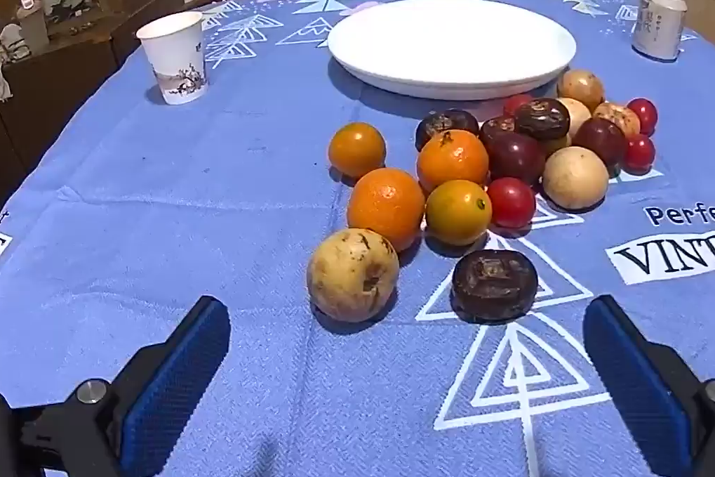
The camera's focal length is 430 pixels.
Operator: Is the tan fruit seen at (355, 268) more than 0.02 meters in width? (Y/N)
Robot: Y
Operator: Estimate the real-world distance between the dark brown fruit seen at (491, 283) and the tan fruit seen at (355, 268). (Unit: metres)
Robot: 0.066 meters
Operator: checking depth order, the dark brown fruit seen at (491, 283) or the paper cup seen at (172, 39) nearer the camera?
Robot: The dark brown fruit
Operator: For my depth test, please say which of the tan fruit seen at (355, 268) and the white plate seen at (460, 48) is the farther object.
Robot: The white plate
